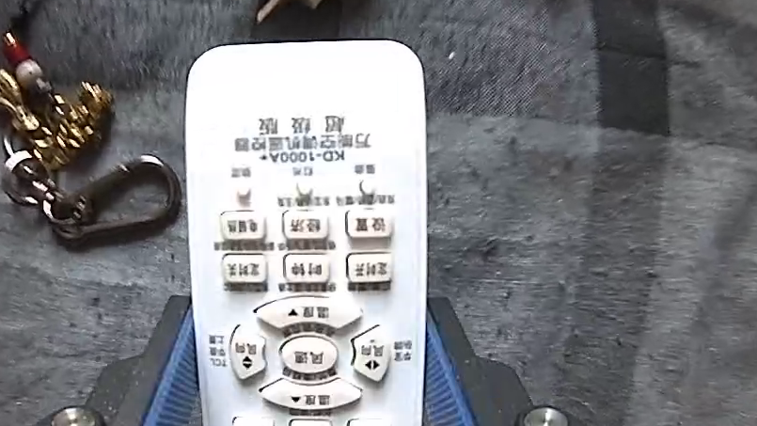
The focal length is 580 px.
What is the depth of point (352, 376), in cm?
10.9
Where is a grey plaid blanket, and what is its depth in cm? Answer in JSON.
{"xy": [669, 12], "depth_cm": 17.0}
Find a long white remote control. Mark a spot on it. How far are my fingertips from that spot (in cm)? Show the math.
Where the fingertips would meet: pixel (316, 322), depth ≈ 12.9 cm
Long white remote control: pixel (303, 140), depth ≈ 11.0 cm
Ahead = object depth - fingertip depth = 11.0 - 12.9 = -1.9 cm
Right of the fingertips ≈ -0.3 cm
Down from the fingertips ≈ -4.1 cm
Distance = √(ahead² + right² + down²) = √((-1.9)² + (-0.3)² + (-4.1)²) = 4.5 cm
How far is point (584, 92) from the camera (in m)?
0.17
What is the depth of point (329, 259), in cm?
10.9
